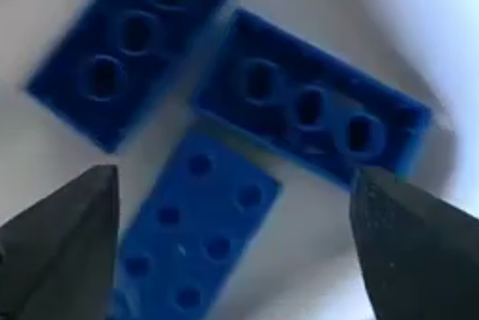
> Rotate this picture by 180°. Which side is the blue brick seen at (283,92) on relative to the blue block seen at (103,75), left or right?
Left.
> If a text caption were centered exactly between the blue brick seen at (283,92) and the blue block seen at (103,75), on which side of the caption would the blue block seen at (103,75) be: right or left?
Left.
